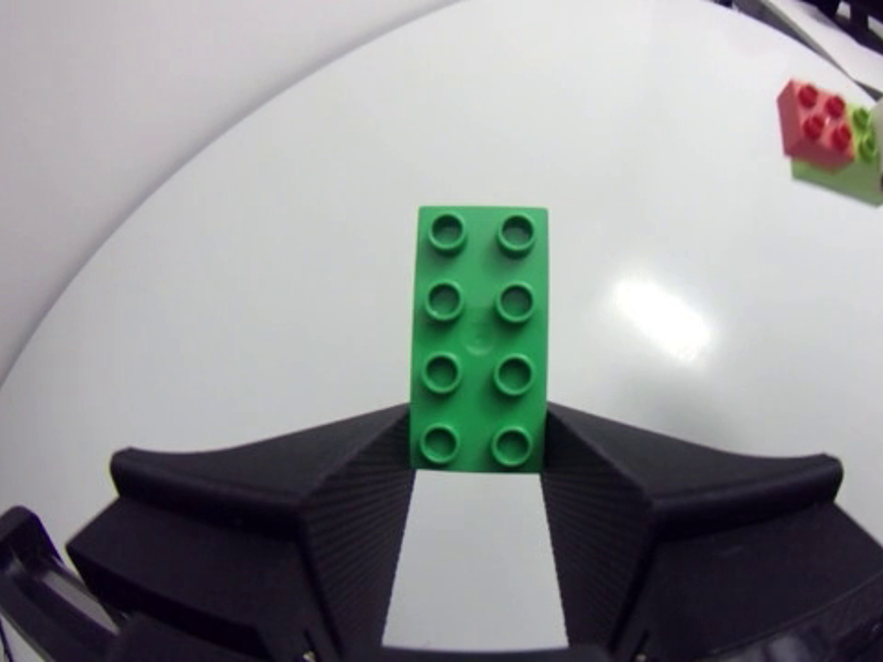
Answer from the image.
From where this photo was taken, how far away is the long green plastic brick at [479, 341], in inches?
~3.7 in
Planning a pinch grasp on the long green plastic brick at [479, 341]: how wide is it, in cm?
~3.1 cm
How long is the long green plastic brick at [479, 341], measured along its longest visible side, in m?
~0.062 m
